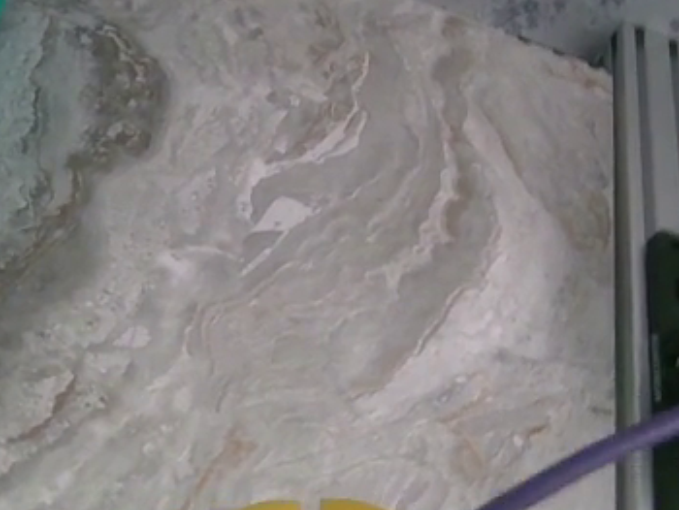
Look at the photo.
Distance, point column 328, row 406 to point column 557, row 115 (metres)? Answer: 0.284 metres
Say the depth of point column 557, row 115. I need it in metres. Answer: 0.534 metres
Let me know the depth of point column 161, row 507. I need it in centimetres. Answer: 31.9 centimetres
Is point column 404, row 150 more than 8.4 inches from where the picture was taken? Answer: yes
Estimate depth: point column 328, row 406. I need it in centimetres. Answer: 36.7 centimetres
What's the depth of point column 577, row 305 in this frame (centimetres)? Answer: 44.6 centimetres
